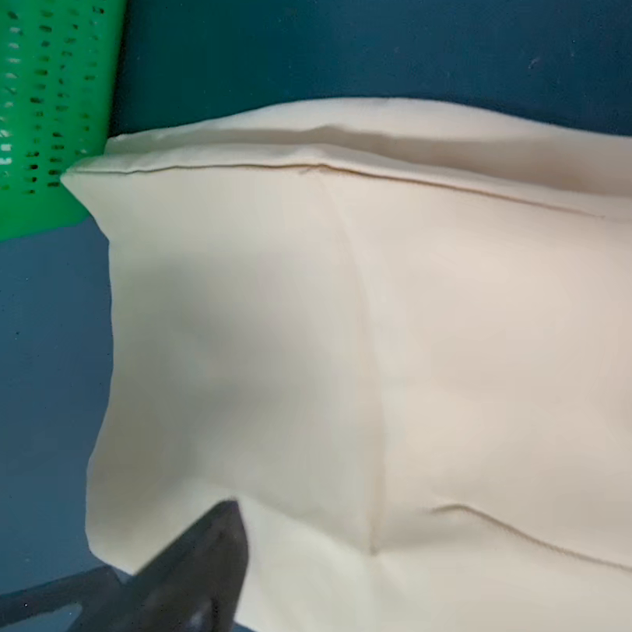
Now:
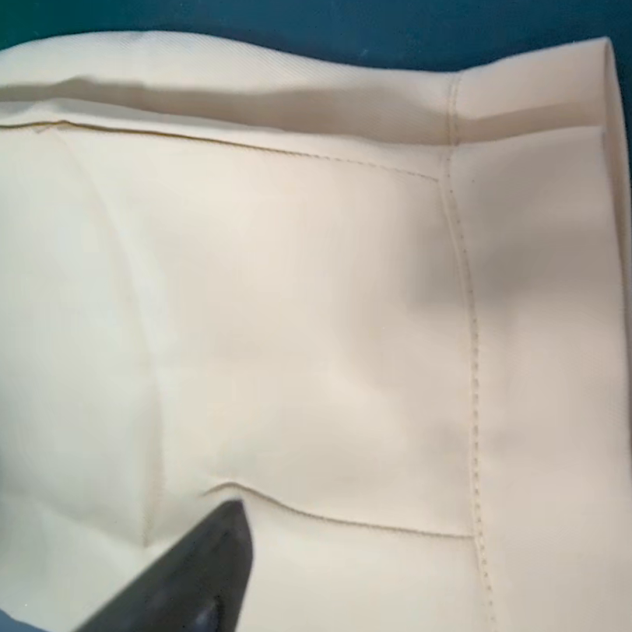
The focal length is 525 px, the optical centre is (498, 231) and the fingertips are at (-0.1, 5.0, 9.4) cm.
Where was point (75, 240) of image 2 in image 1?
[319, 276]
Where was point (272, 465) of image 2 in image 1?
[509, 494]
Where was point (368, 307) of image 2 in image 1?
[629, 357]
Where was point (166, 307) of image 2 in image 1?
[401, 342]
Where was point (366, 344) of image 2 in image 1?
[624, 391]
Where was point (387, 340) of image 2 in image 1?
out of view
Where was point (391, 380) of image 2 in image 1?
out of view
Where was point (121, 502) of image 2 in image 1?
[342, 508]
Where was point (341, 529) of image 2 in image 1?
[591, 567]
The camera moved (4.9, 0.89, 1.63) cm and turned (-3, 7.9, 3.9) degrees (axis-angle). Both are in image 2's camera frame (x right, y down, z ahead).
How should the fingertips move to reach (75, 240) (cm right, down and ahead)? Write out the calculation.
Same point in image 1: (319, 276)
Lens distortion: small
Without the rotation = (319, 276) rotated by (3, -7.9, -3.9) degrees = (237, 266)
Shift in x = 237 − 75 = 162 px
Pixels from centre = 237 − 498 = -261 px
Depth = (focal length × move right − pixels from centre × move ahead) ÷ shift = (525 × 4.9 − (-261) × 1.63) ÷ 162 = (2572.5 − (-425.43)) ÷ 162 = 2997.93 ÷ 162 = 18.5 cm
Right of the camera = (x − centre x) × depth ÷ focal length = (75 − 498) × 18.5 ÷ 525 = -14.9 cm
Down from the camera = (y − centre y) × depth ÷ focal length = (240 − 231) × 18.5 ÷ 525 = 0.3 cm
Offset = (right, down, depth) − fingertips = (-14.9, 0.3, 18.5) − (-0.1, 5.0, 9.4) = (-14.8, -4.7, 9.1) cm
Is that point where the fingertips would close? no
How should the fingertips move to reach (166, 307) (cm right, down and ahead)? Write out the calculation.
Same point in image 1: (401, 342)
Lens distortion: small
Without the rotation = (401, 342) rotated by (3, -7.9, -3.9) degrees = (332, 326)
Shift in x = 332 − 166 = 166 px
Pixels from centre = 332 − 498 = -166 px
Depth = (focal length × move right − pixels from centre × move ahead) ÷ shift = (525 × 4.9 − (-166) × 1.63) ÷ 166 = (2572.5 − (-270.58)) ÷ 166 = 2843.08 ÷ 166 = 17.1 cm
Right of the camera ≈ -10.9 cm
Down from the camera ≈ 2.3 cm
Offset = (right, down, depth) − fingertips = (-10.9, 2.3, 17.1) − (-0.1, 5.0, 9.4) = (-10.8, -2.7, 7.7) cm
Is that point where the fingertips would close? no
